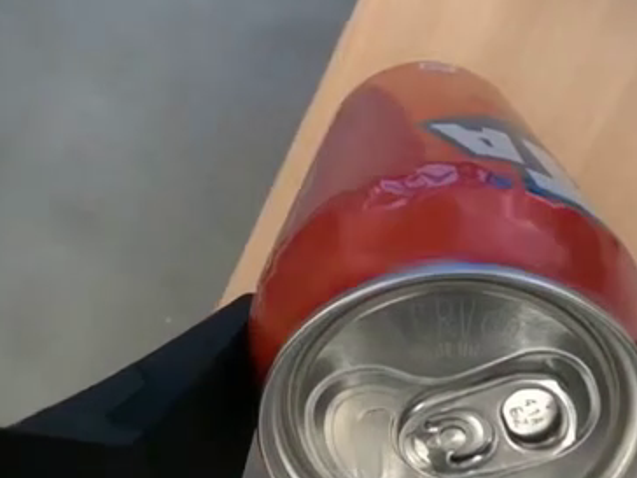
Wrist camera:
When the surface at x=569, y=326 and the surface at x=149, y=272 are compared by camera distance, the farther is the surface at x=149, y=272.
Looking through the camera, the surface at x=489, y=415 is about three inches away.
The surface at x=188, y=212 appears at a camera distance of forty-four inches.
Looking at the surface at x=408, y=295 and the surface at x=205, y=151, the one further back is the surface at x=205, y=151.
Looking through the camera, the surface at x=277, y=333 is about four inches away.
